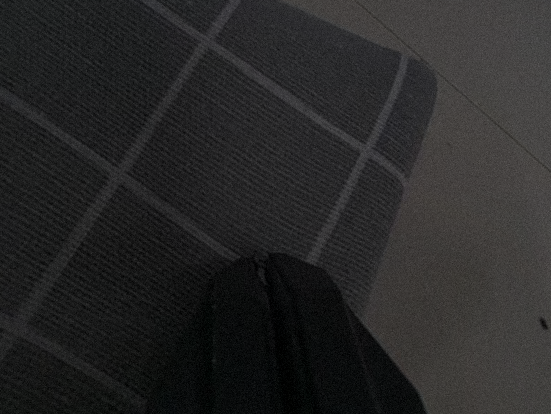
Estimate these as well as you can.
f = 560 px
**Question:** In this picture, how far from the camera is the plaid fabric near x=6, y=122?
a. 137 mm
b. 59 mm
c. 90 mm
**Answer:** c

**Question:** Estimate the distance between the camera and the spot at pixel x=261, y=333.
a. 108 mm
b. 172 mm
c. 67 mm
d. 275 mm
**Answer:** c

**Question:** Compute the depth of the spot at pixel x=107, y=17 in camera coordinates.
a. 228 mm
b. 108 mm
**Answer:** b

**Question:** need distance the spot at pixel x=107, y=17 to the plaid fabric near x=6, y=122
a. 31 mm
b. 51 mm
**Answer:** a

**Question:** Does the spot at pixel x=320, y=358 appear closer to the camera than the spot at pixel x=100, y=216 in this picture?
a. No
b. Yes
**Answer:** b

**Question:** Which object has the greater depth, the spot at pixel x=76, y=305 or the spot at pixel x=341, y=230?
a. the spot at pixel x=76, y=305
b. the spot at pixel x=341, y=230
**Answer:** b

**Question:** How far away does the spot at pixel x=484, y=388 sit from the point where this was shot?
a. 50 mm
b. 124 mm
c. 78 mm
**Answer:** b

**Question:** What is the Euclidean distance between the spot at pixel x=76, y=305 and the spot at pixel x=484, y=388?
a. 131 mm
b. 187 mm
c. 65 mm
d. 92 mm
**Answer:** d

